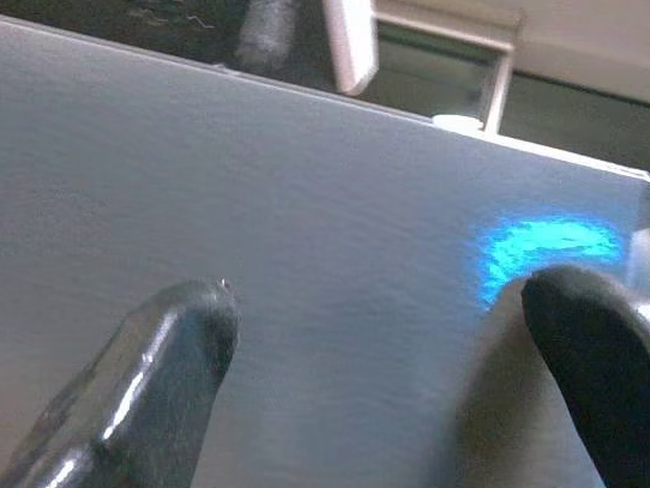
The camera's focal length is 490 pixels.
Input: Compare the depth of point (541, 306) and point (379, 224); which is closer to the camera?
[A] point (379, 224)
[B] point (541, 306)
Output: B
Input: what depth is the grey fridge door @ (316, 249) at
[A] 5.2 cm
[B] 11.2 cm
[C] 24.3 cm
Output: B
Input: is the camera less than 20 cm away from point (373, 148)
[A] No
[B] Yes
Output: B
Input: What's the depth to point (317, 386)?
[A] 7.4 cm
[B] 10.9 cm
Output: B
